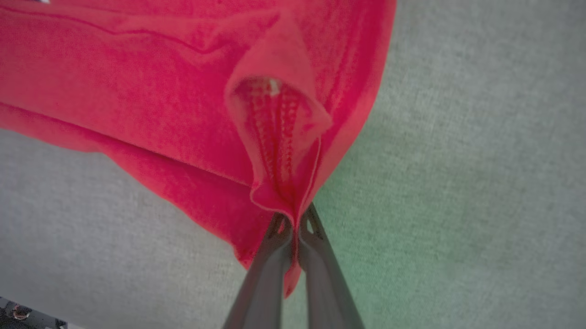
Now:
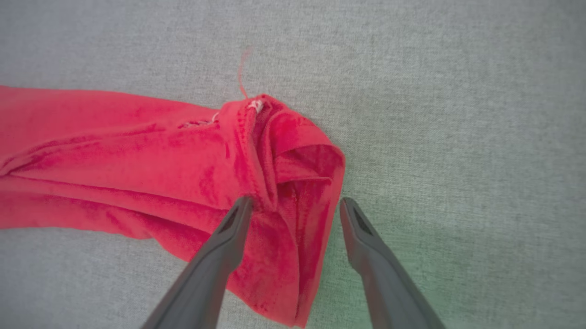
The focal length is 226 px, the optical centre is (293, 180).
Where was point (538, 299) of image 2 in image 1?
[535, 285]
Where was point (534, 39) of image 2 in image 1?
out of view
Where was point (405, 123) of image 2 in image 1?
[471, 65]
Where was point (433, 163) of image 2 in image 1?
[488, 129]
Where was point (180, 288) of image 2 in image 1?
on the gripper
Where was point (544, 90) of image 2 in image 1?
out of view
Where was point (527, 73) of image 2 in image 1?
out of view
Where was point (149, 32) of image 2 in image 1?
out of view
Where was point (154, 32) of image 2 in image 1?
out of view
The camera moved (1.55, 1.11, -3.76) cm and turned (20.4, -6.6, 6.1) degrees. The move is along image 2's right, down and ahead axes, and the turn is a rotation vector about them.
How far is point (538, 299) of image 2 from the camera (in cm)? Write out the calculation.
Same point in image 1: (535, 285)
Lens distortion: too large to triangulate
Depth ≈ 10.9 cm
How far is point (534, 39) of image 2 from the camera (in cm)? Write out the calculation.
Same point in image 1: out of view, so can't triangulate
Depth ≈ 13.4 cm
